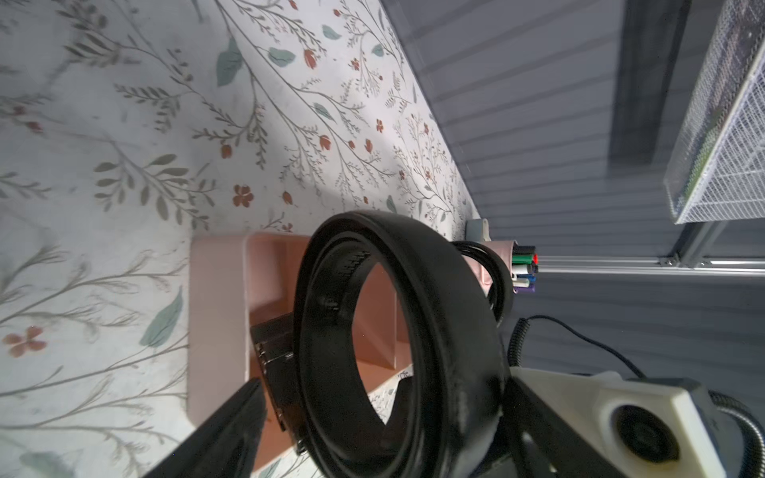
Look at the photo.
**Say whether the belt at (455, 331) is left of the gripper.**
No

